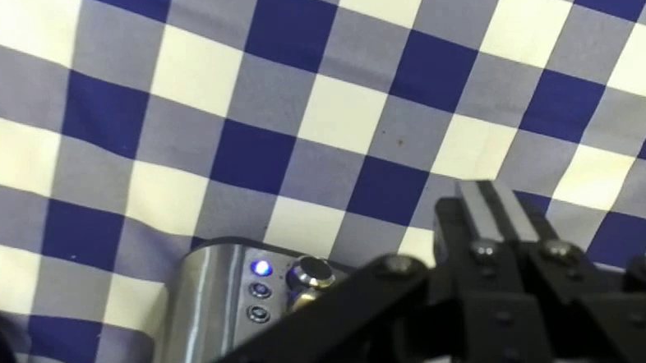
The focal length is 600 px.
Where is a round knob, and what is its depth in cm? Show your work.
Location: (309, 274)
Opposite edges: (287, 273), (333, 272)
Size in the image = √((333 − 287)² + (273 − 272)²) = 46 px
True size ≈ 2.5 cm
Distance = focal length × true size / size in the image = 600 × 2.5 / 46 = 32.6 cm
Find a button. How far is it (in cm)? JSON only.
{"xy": [258, 313], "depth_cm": 30.0}
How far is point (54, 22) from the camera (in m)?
0.326
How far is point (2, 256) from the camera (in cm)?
37.4
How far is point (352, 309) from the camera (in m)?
0.105
